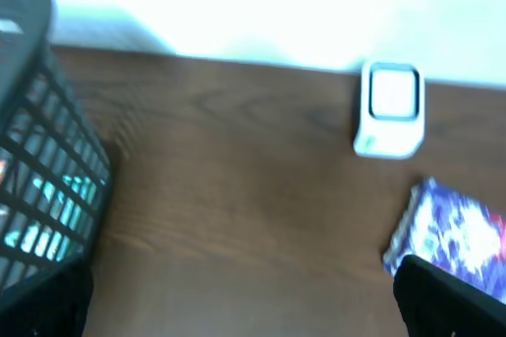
Depth from the camera, the scanner as reference: is the basket @ (33, 170) closer or farther? Closer
Which direction, right or left, takes the gripper farther from the box @ (460, 241)? Left
In this photo, is the basket @ (33, 170) on the right or the left side of the gripper? Left
Which way across the photo must the scanner be dragged so that it reaches the basket @ (33, 170)? Answer right or left. Left
To place the box @ (460, 241) at the basket @ (33, 170), would a person move it down or up in the picture? Up
